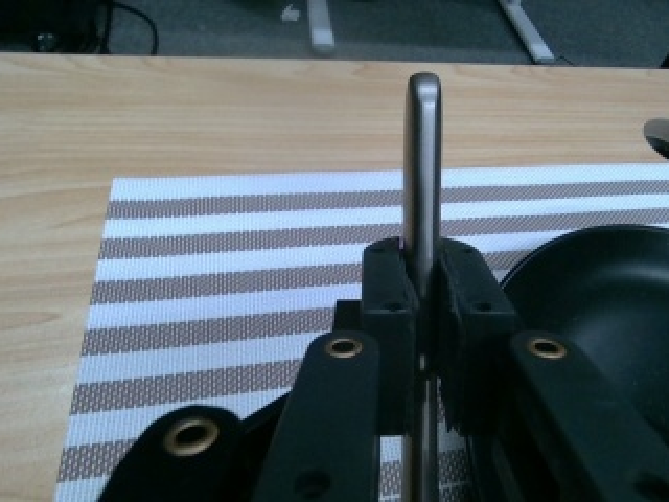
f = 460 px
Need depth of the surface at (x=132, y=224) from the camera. Approx. 22.2 cm
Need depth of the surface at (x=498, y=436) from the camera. Approx. 7.5 cm
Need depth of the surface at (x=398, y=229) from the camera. Approx. 23.2 cm
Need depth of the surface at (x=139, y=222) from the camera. Approx. 22.2 cm
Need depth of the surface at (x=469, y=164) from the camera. Approx. 26.5 cm
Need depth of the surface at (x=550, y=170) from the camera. Approx. 26.7 cm
